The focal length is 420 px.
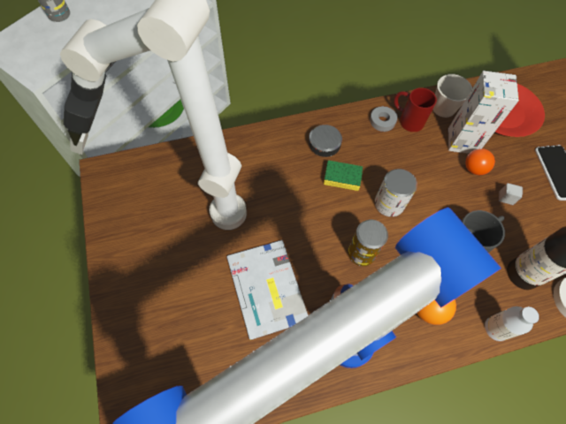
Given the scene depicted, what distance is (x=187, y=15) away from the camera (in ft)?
1.665

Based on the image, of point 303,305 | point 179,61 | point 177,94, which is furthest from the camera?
point 177,94

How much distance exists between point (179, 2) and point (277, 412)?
73.7 cm

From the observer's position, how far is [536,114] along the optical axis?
1.159m

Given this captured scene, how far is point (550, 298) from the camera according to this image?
3.103 feet

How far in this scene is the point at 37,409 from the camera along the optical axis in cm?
143.2

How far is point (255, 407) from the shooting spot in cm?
38.9

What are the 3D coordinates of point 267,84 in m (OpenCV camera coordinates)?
(-0.077, -0.636, 2.091)

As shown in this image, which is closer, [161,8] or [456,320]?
[161,8]

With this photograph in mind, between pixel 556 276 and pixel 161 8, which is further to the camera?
pixel 556 276

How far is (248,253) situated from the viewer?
38.16 inches

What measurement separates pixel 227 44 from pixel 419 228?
203.2 centimetres

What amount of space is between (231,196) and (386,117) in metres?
0.526

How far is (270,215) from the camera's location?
1023mm

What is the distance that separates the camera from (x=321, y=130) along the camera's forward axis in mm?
1096

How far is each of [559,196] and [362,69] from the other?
4.351 feet

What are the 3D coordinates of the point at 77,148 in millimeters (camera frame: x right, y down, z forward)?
(-456, -140, 931)

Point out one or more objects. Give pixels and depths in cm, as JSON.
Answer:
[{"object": "bottle", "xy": [510, 322], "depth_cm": 82.2}, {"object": "book", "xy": [266, 289], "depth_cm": 93.2}, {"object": "can", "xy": [325, 140], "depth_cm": 108.2}]
